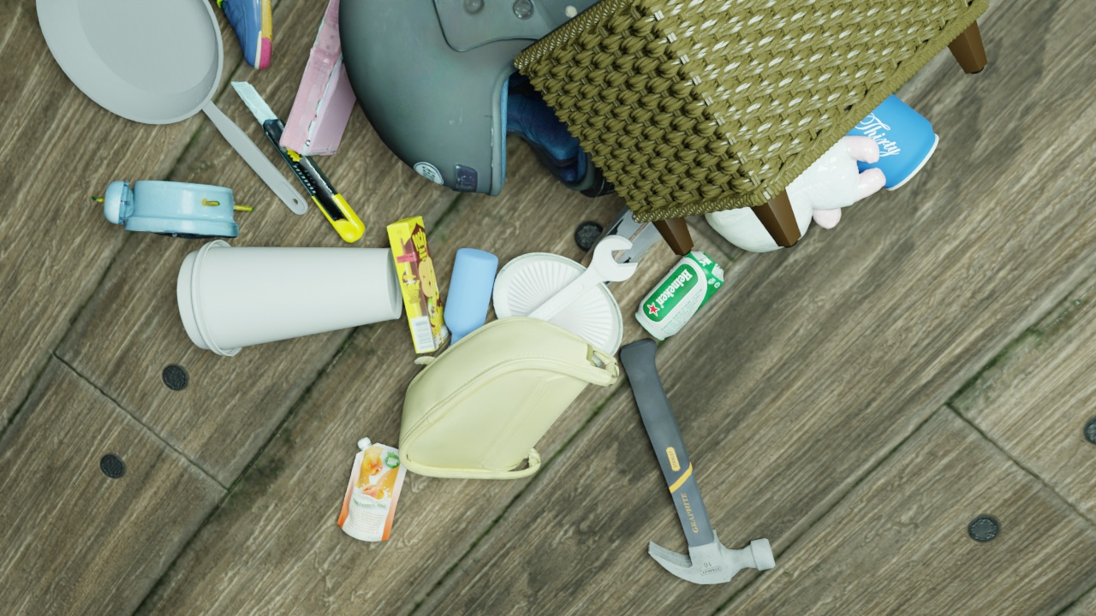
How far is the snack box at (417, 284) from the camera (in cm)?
89.6
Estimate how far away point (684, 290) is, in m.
0.839
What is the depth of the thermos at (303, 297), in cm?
89.0
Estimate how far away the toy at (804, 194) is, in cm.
78.6
